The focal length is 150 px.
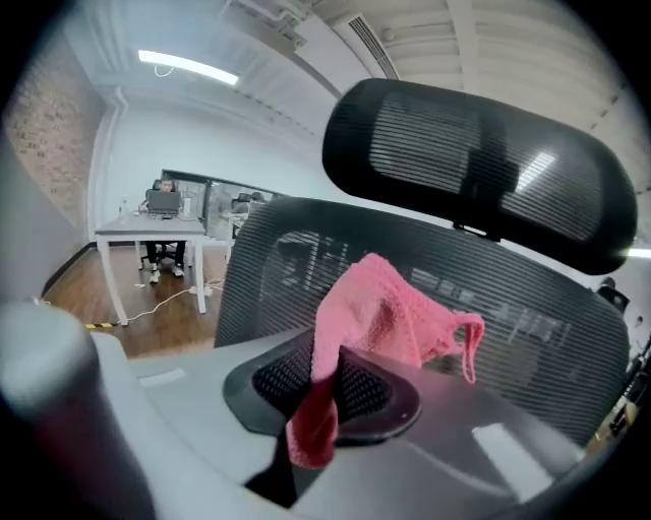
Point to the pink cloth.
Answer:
(381, 310)

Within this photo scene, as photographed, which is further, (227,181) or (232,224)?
(227,181)

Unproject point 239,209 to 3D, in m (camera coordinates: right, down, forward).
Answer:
(-1.329, -0.703, 2.090)

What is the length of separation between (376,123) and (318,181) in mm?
4324

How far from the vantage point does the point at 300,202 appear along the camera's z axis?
16.5 cm

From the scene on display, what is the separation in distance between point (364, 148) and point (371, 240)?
0.09 meters

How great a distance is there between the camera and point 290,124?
95.59 inches

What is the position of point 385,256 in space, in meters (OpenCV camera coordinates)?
(0.051, 0.000, 0.131)

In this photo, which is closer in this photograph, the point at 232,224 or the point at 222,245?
the point at 232,224

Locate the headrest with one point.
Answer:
[478, 152]

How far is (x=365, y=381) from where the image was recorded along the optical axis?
0.206ft

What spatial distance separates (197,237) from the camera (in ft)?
2.95

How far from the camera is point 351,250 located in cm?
14.0

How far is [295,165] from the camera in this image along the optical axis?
10.852 ft

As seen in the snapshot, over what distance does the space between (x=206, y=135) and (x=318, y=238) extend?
3.41 meters

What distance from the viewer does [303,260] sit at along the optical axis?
0.15 meters

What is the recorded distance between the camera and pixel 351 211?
5.84 inches

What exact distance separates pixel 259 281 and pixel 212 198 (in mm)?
3398

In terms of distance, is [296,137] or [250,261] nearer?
[250,261]
